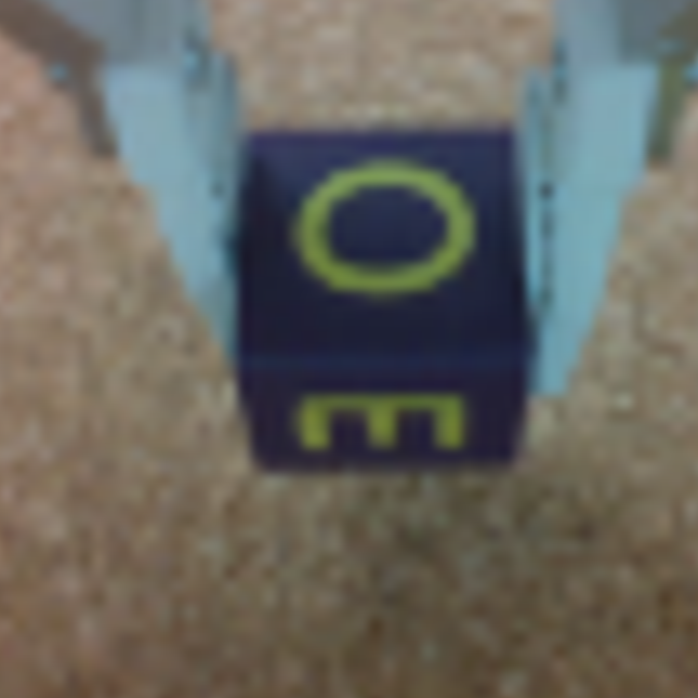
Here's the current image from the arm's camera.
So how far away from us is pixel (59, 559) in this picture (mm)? 234
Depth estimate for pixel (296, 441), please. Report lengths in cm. 20
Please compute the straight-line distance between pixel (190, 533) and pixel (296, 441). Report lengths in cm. 5
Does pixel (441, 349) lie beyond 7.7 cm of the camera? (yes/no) yes
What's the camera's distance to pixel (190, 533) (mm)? 235
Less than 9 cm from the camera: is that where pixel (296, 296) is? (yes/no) no
